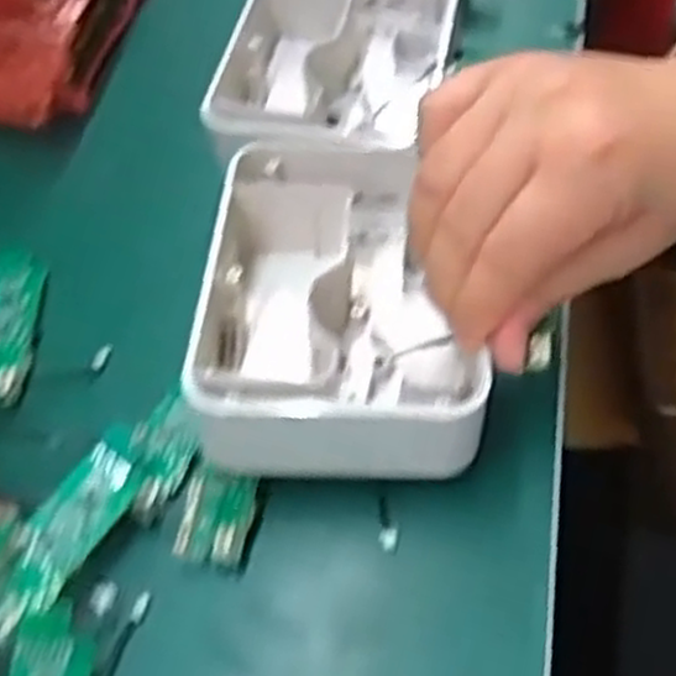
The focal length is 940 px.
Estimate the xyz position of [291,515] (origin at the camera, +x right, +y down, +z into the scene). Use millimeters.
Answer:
(-15, 60, 349)

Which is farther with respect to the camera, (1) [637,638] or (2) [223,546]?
(1) [637,638]

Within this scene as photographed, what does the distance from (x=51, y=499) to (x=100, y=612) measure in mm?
41

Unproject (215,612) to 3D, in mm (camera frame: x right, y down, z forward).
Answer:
(-38, 88, 335)

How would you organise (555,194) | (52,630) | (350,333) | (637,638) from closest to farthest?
(555,194), (52,630), (350,333), (637,638)

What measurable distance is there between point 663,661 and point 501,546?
0.227m

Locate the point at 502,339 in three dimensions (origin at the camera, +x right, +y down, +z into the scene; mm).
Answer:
(55, 0, 310)

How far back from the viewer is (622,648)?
1.672ft

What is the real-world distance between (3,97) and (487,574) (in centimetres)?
30.3

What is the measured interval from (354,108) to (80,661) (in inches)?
9.99

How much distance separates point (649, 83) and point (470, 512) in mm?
160

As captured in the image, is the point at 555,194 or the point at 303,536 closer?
the point at 555,194

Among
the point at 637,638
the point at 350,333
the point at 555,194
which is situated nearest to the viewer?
the point at 555,194

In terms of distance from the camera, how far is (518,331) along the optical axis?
1.015ft

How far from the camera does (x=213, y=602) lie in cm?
33.7

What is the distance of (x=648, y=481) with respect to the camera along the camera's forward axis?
879mm

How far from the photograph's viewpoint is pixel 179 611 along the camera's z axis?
0.336 m

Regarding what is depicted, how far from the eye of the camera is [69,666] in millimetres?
315

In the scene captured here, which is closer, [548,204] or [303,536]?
[548,204]

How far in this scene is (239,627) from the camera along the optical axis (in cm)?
33.1

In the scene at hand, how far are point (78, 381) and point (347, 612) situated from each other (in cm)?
13.8

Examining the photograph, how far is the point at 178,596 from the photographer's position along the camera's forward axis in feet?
1.111

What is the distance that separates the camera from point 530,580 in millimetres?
328
